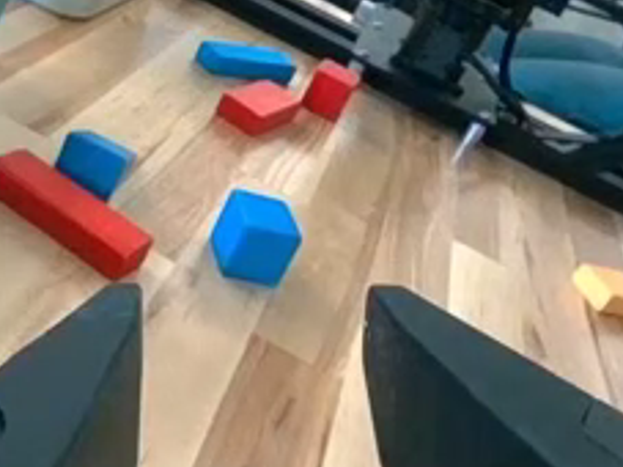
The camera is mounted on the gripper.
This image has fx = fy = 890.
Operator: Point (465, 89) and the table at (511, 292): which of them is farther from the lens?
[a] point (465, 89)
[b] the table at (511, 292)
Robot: [a]
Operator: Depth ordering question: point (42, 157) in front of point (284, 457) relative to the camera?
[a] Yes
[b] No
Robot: [b]
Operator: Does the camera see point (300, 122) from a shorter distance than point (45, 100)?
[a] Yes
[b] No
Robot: [b]
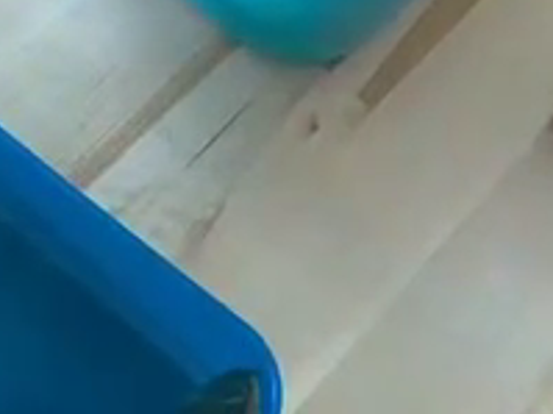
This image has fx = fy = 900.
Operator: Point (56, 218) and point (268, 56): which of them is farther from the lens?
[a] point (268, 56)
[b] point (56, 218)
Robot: [a]
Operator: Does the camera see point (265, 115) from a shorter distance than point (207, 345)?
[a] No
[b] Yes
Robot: [a]
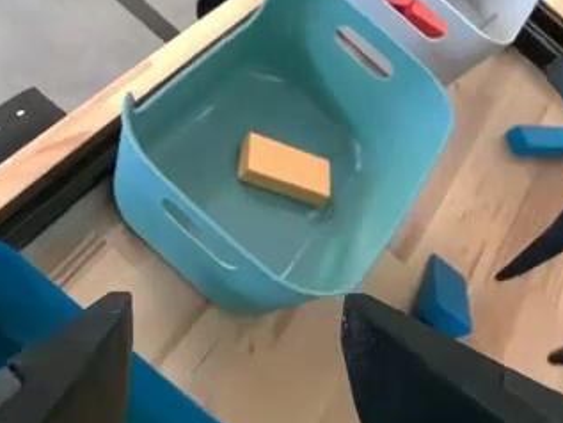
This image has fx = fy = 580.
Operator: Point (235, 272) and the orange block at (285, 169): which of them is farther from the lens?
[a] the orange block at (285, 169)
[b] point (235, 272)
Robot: [a]
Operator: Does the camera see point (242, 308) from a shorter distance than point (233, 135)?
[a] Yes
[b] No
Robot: [a]
